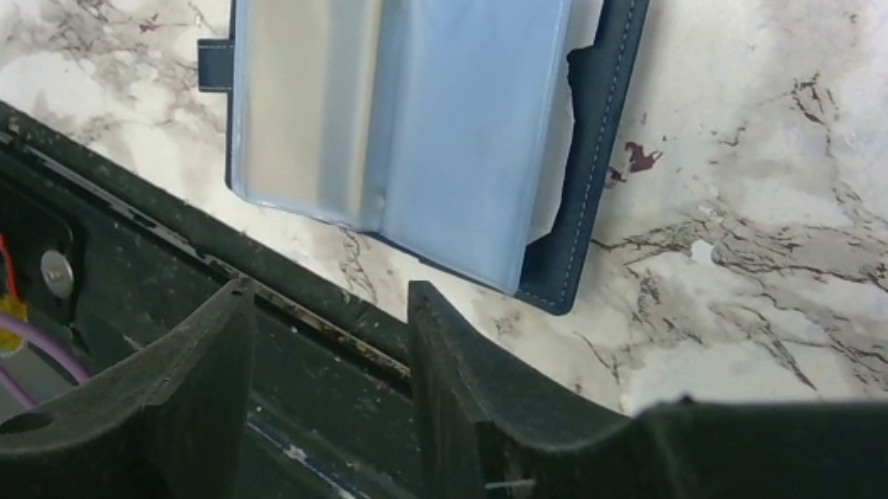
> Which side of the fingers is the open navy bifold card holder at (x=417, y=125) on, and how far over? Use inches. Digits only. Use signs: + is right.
1.1
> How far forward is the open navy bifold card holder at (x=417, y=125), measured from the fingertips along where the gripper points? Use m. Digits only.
0.084
